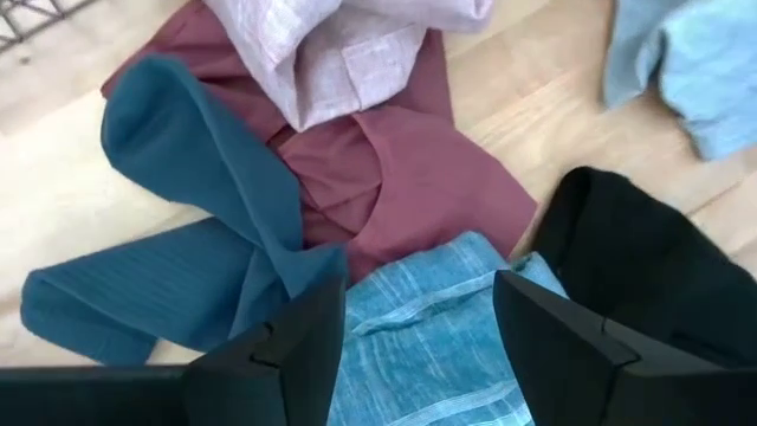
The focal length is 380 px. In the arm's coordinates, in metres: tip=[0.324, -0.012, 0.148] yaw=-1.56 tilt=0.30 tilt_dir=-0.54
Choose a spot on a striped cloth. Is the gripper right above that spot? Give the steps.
Striped cloth: at (427, 343)
Where the gripper would land: (364, 227)
Error right in the image ≈ 0.031 m
Error up in the image ≈ -0.064 m
Image right, in the arm's axes = (cos(yaw), sin(yaw)) = (cos(-1.56), sin(-1.56)) = (0.011, -1.000)
Image up, in the arm's axes = (-sin(yaw), cos(yaw)) = (1.000, 0.011)
Move = error right · image right + error up · image up = 0.031 · (0.011, -1.000) + (-0.064) · (1.000, 0.011) = (-0.064, -0.032) m
Goal = tip + move = (0.324, -0.012) + (-0.064, -0.032) = (0.260, -0.044) m
Distance to move = √((-0.064)² + (-0.032)²) = 0.072 m
Lined up (within 0.02 m)? 0.072 ≥ 0.02, so no
